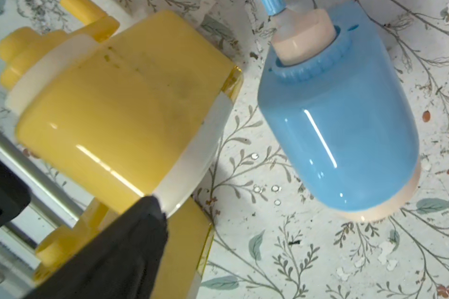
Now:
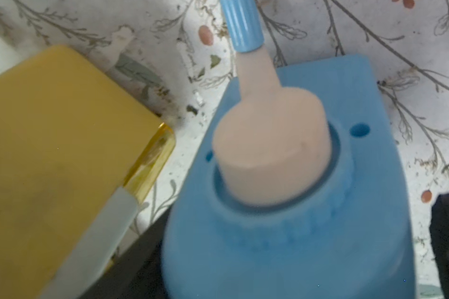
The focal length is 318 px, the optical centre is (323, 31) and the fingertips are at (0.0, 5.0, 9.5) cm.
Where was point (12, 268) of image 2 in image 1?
[182, 113]
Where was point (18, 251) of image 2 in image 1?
[183, 106]
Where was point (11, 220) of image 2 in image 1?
[175, 91]
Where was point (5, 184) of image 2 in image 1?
[167, 73]
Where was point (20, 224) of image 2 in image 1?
[180, 94]
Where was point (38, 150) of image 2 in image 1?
[176, 61]
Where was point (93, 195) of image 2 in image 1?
[209, 91]
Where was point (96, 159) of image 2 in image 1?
[205, 73]
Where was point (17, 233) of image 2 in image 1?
[180, 97]
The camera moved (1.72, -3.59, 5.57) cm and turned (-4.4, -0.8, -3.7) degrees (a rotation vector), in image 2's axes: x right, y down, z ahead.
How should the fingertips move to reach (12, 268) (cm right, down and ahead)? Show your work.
In image 1: (182, 113)
Lens distortion: small
Corrected for the turn = (182, 113) rotated by (4.4, 0.8, 3.7) degrees = (185, 78)
Shift in y = 78 - 268 = -190 px
Pixels from centre = 78 - 31 = 47 px
Depth = (focal length * move down - pixels from centre * move ahead) / shift = (318 * (-3.59) - 47 * 5.57) / (-190) = (-1141.62 - 261.79) / (-190) = -1403.41 / (-190) = 7.4 cm
Right of the camera ≈ -7.2 cm
Down from the camera ≈ 5.2 cm
From the fingertips = (right, down, depth) - fingertips = (-7.2, 5.2, 7.4) - (0.0, 5.0, 9.5) = (-7.2, 0.2, -2.1) cm
Is that point where the fingertips would close? no
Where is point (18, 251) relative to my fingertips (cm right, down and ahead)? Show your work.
In image 1: (183, 106)
Lens distortion: small
Corrected for the turn = (183, 106) rotated by (4.4, 0.8, 3.7) degrees = (186, 71)
Shift in y = 71 - 251 = -180 px
Pixels from centre = 71 - 31 = 40 px
Depth = (focal length * move down - pixels from centre * move ahead) / shift = (318 * (-3.59) - 40 * 5.57) / (-180) = (-1141.62 - 222.8) / (-180) = -1364.42 / (-180) = 7.6 cm
Right of the camera ≈ -7.3 cm
Down from the camera ≈ 5.0 cm
From the fingertips = (right, down, depth) - fingertips = (-7.3, 5.0, 7.6) - (0.0, 5.0, 9.5) = (-7.3, 0.0, -1.9) cm
Is that point where the fingertips would close? no
